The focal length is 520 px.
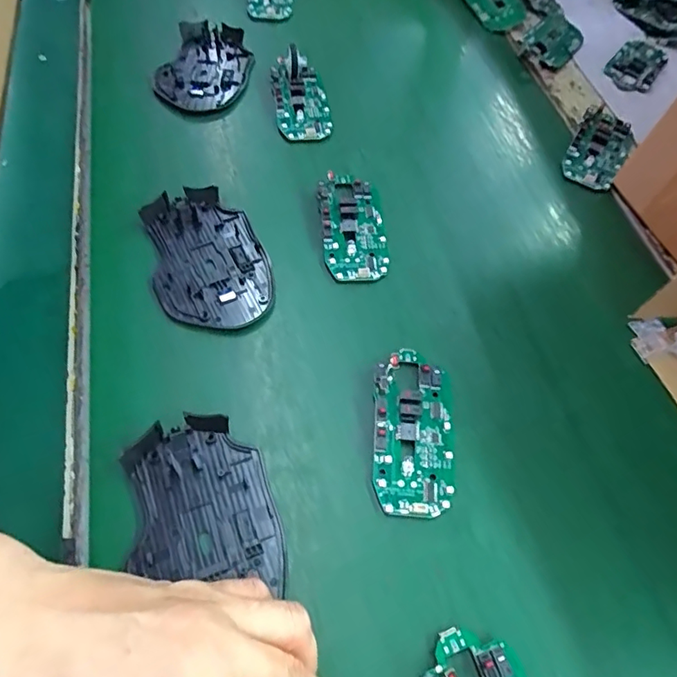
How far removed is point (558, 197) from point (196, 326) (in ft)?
0.970

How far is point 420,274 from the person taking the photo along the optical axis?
361mm

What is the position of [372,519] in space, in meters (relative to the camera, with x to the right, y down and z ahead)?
(0.018, 0.096, 0.273)

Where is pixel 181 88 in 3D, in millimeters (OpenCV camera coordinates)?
(-129, -205, 422)

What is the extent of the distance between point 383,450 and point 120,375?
163 mm

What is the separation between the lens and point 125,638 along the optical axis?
16.6 centimetres

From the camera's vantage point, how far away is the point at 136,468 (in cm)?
27.1

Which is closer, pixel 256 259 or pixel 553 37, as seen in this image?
pixel 256 259

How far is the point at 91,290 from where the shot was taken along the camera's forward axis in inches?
13.14

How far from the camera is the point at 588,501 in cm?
29.1

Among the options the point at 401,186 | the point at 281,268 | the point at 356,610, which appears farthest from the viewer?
the point at 401,186

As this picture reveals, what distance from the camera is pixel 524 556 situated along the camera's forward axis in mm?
272

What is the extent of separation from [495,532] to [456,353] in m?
0.109

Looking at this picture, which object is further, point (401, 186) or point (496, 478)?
point (401, 186)

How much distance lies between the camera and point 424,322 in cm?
34.0

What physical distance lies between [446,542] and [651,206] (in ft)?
0.932

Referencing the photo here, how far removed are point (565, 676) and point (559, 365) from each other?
171 mm

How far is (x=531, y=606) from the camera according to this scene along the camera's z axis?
0.258m

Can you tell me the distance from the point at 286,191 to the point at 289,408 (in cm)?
17.1

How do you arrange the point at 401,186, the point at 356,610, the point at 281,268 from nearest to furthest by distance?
the point at 356,610, the point at 281,268, the point at 401,186

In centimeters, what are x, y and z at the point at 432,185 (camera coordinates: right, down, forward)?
(7.6, -12.3, 41.3)

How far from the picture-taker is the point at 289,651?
202 mm

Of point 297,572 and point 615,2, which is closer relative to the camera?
point 297,572
